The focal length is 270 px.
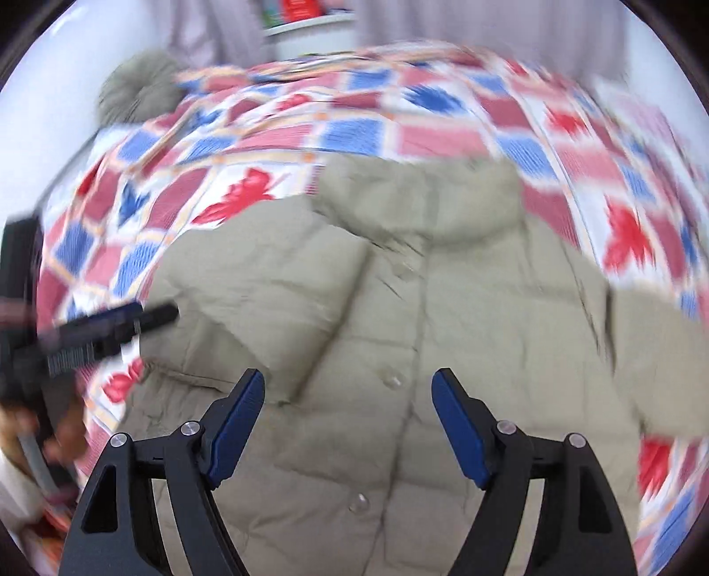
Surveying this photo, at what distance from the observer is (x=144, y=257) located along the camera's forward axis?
339 millimetres

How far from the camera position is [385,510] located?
0.15 meters

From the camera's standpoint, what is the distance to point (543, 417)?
16.5 centimetres

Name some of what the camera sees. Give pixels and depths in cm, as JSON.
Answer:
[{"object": "jacket", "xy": [399, 310], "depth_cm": 23.4}]

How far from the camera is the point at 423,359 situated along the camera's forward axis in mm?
207

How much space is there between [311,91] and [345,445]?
2.173 ft

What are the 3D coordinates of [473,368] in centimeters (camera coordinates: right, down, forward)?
(10.4, 5.4, 20.4)

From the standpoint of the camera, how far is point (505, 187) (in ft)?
0.78

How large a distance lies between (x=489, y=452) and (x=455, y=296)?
191mm

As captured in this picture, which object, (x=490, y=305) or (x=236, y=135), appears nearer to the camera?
(x=490, y=305)

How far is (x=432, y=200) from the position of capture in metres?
0.26

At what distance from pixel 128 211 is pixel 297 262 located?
471mm

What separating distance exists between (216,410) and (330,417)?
0.429 ft

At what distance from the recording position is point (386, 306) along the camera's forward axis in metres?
0.24

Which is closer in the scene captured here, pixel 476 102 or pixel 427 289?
pixel 427 289

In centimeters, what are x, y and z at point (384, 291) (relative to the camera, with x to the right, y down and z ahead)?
(3.4, -1.0, 24.9)

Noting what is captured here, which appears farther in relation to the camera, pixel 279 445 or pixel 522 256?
pixel 522 256

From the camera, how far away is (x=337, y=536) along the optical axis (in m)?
0.14
